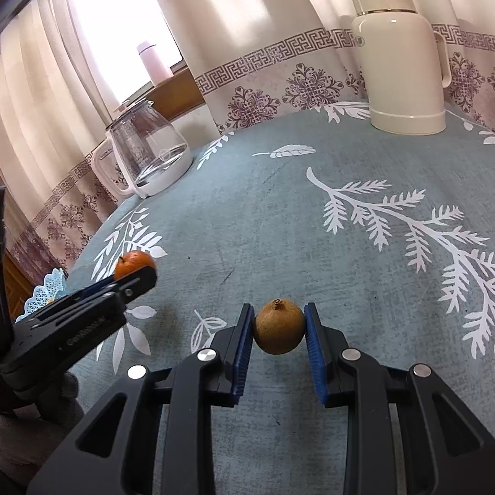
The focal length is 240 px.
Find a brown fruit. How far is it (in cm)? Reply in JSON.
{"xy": [278, 326], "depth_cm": 10.7}
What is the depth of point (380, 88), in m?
0.246
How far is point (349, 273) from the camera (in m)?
0.156
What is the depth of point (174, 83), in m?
0.469
